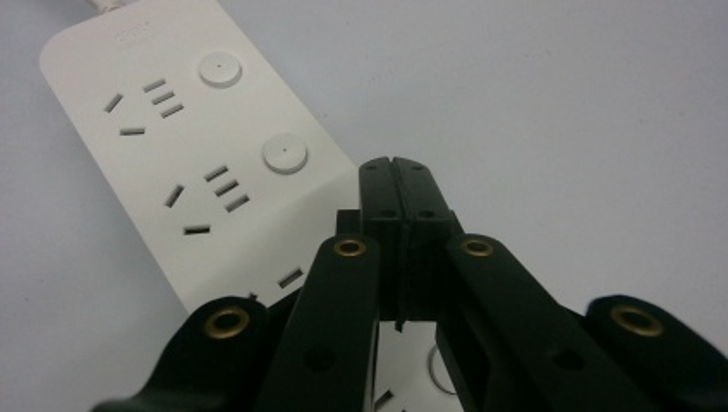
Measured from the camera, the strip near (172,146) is 123 millimeters away.
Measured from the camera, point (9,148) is 149 millimeters away.
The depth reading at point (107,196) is 145 millimeters.
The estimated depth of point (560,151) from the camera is 178 millimeters.
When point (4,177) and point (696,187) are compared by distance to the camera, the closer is point (4,177).
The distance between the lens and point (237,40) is 144 millimeters.
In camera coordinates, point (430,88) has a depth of 185 millimeters.
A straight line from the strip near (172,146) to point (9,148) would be 83 millimeters long.
